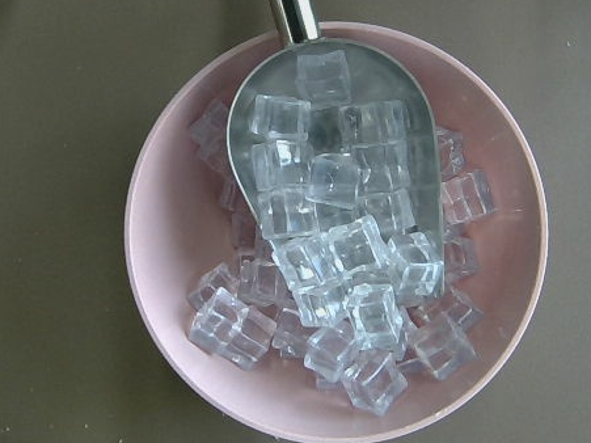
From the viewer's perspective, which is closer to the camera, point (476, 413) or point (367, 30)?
point (367, 30)

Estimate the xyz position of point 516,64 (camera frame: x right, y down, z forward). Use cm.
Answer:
(13.9, -9.8, 37.8)

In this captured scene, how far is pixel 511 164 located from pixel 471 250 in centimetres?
6.0

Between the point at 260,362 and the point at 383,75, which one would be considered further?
the point at 260,362

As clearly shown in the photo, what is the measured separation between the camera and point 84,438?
38.7 centimetres

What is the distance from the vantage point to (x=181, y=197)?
32.9 cm

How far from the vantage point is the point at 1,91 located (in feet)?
1.28

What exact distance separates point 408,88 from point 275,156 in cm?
7.2

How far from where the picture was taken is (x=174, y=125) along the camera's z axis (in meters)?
0.30

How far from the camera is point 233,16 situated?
384mm

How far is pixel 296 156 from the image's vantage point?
0.30 meters

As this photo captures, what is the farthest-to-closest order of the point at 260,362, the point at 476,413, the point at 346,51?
1. the point at 476,413
2. the point at 260,362
3. the point at 346,51

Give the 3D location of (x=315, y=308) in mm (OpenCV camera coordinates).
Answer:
(10, 43, 300)

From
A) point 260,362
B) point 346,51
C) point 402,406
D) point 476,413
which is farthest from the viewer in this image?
point 476,413

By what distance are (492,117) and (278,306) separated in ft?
0.48

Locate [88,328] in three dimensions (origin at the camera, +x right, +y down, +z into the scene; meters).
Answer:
(-0.132, 0.068, 0.387)

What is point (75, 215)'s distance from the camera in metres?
0.39

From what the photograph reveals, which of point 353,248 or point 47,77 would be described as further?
point 47,77

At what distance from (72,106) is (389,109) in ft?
0.70

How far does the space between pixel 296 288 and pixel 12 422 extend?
22.2cm

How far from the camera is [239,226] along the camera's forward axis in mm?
360

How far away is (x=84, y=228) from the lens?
38.7cm

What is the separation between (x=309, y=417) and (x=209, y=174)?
0.14 m
